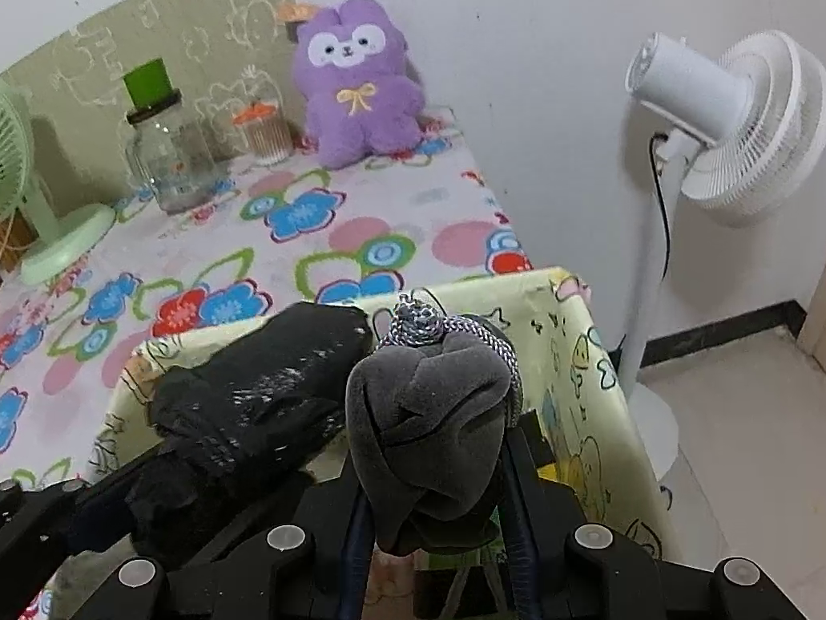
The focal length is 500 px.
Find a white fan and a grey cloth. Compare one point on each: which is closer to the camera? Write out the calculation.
White fan: pixel (750, 118), depth ≈ 47.2 cm
Grey cloth: pixel (429, 407), depth ≈ 9.0 cm
Comparison: 9.0 < 47.2
Answer: grey cloth
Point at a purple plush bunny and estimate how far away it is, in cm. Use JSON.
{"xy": [349, 60], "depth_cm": 48.6}
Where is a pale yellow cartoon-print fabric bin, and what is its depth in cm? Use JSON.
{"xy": [541, 310], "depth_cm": 19.4}
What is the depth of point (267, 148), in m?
0.566
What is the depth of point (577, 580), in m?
0.071
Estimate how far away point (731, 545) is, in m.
0.775
